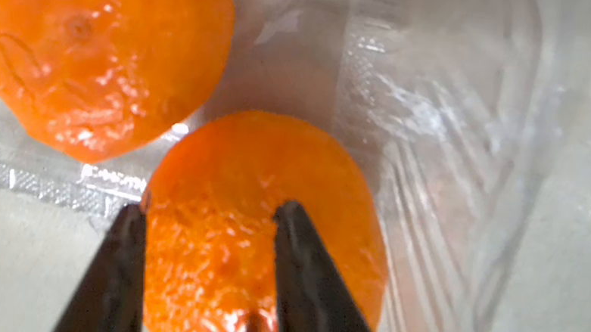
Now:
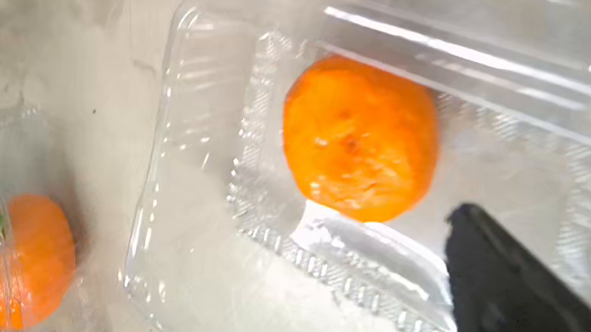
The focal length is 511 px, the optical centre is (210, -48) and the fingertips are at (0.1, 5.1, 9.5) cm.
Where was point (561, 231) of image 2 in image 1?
[343, 67]
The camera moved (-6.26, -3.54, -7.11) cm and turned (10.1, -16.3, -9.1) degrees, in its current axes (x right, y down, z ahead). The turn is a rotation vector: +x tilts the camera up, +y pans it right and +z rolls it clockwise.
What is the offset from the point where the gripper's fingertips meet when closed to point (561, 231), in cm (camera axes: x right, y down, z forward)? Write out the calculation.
Same point in image 1: (343, 67)
Lens distortion: small
Corrected for the turn = (343, 67) rotated by (-10.1, 16.3, 9.1) degrees = (498, 226)
Parallax in x = 498 - 561 = -63 px
Pixels from centre = 498 - 210 = 288 px
Depth = (focal length · move right - pixels from centre · move ahead) / parallax = (511 · (-6.26) - 288 · (-7.11)) / (-63) = (-3198.86 - (-2047.68)) / (-63) = -1151.18 / (-63) = 18.3 cm
Right of the camera ≈ 12.6 cm
Down from the camera ≈ 9.4 cm
Offset = (right, down, depth) - fingertips = (12.6, 9.4, 18.3) - (0.1, 5.1, 9.5) = (12.5, 4.3, 8.8) cm
If I closed now, would that point be between the fingertips? no
